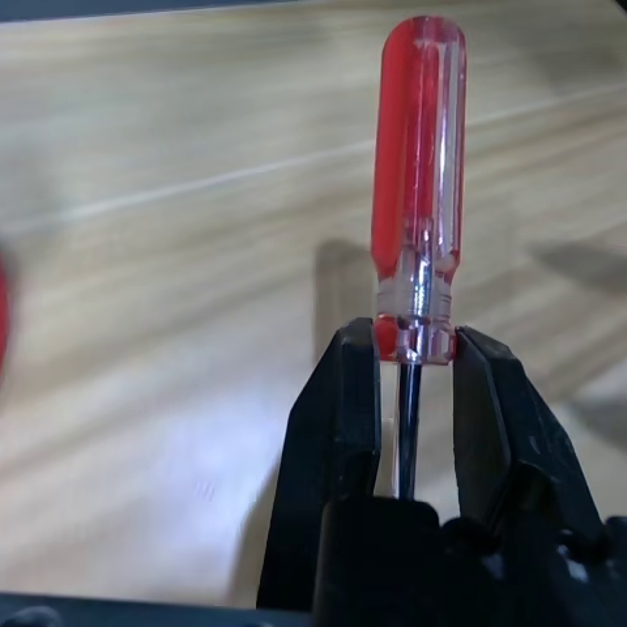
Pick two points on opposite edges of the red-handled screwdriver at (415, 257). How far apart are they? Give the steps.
Real size ≈ 2.0 cm
Endpoints: (372, 255), (458, 259)
Apparent size = √((458 - 372)² + (259 - 255)²) = 86 px
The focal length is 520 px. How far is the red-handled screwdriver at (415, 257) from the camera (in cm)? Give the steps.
Distance from the camera = focal length × real size / apparent size = 520 × 2.0 / 86 = 12.1 cm
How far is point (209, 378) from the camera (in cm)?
17.1
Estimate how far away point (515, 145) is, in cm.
25.5
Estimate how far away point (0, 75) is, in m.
0.22
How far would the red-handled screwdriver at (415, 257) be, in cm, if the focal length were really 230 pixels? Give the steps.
Distance from the camera = focal length × real size / apparent size = 230 × 2.0 / 86 = 5.3 cm
